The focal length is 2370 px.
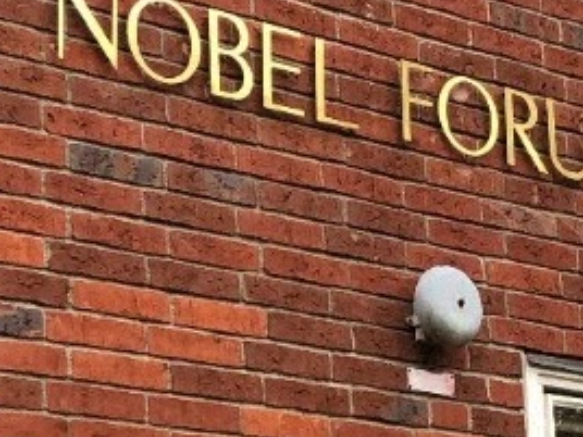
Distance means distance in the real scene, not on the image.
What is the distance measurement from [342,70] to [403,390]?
0.79 m

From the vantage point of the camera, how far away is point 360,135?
5.72 m

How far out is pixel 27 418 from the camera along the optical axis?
16.1 feet

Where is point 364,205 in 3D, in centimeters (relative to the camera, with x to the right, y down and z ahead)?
(18, -3, 569)

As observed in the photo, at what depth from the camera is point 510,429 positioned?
584cm

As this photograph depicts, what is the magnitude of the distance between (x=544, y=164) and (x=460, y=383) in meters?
0.71

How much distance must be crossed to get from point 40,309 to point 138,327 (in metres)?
0.26

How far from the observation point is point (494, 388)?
5.82m

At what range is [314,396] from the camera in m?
5.43

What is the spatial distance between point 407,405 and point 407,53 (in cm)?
90

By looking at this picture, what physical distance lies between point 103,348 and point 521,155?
148 cm

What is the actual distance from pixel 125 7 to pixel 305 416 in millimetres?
1014

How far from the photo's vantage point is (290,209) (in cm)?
553

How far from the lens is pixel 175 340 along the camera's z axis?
17.1 feet

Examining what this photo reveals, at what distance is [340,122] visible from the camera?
568cm

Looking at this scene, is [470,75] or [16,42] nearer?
[16,42]

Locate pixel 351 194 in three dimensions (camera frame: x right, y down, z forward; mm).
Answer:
(143, -57, 5663)

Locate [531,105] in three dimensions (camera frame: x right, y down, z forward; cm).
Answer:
(63, -29, 615)

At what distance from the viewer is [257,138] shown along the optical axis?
5.51 m
